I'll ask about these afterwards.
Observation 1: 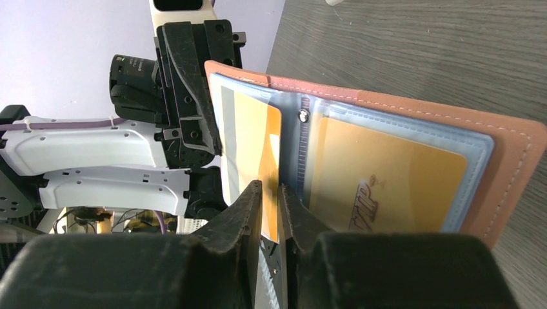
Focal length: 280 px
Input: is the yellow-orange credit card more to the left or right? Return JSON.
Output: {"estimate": "right"}
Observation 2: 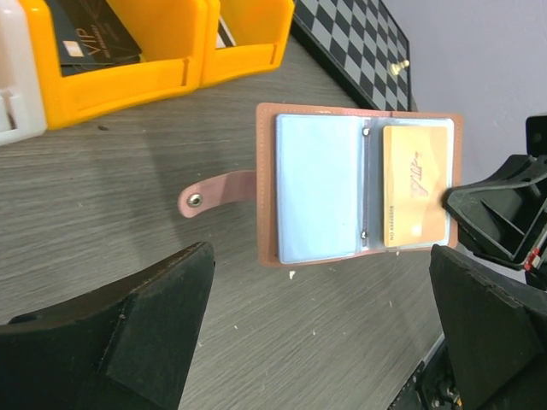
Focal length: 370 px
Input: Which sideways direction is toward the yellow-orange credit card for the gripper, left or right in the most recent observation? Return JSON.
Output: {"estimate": "right"}
